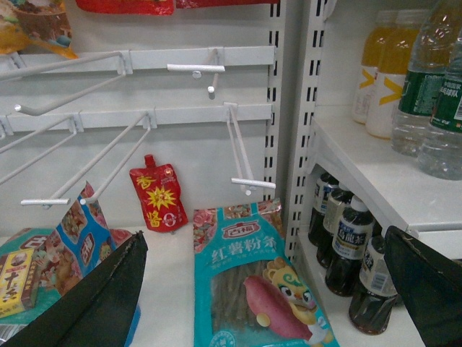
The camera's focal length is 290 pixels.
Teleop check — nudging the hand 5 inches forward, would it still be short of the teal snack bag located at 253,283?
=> Yep.
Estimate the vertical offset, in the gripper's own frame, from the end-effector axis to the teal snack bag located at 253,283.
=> 12.0 inches down.
